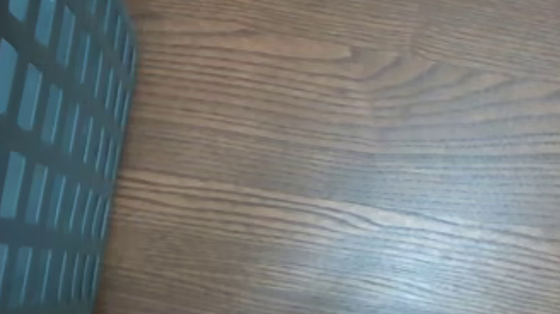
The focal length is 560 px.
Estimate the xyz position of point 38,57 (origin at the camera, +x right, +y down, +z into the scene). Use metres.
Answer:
(-0.098, -0.040, 0.252)

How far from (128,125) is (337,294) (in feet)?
0.659

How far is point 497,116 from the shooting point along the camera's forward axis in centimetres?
42.5

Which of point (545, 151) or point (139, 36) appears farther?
point (139, 36)

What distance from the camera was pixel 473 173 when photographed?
416 millimetres

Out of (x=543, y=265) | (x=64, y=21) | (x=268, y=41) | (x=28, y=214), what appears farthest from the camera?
(x=268, y=41)

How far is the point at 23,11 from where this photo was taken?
0.240m

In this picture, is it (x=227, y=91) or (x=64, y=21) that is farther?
(x=227, y=91)

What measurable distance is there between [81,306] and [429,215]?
0.809ft

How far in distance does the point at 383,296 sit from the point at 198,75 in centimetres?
21.9

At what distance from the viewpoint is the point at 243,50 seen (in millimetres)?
450

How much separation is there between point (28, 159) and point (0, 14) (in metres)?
0.062

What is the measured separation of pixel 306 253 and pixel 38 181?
201 millimetres

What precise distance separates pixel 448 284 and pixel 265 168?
0.164 metres

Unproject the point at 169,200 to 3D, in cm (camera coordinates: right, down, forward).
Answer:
(-8.0, 3.3, 42.7)

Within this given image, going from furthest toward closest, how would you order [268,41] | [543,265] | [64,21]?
[268,41] > [543,265] > [64,21]

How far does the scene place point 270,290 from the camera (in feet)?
1.335

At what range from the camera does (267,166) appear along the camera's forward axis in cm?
42.8

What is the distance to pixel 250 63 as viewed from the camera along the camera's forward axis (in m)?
0.447

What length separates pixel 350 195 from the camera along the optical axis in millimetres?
418

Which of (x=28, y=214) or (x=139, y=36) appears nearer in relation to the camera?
(x=28, y=214)

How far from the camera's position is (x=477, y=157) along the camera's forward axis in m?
0.419

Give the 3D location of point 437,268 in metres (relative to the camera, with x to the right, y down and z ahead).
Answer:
(0.119, 0.084, 0.401)
